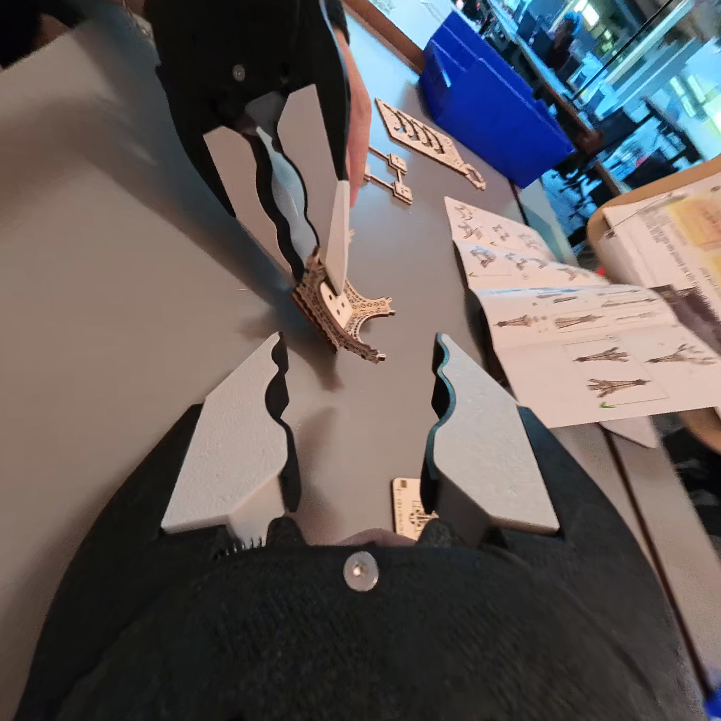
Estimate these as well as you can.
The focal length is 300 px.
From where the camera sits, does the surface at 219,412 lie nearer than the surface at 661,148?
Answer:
yes
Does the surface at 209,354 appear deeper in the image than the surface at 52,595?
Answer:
yes
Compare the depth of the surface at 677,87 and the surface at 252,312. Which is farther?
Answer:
surface at 677,87
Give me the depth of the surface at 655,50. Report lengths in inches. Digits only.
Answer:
170.5
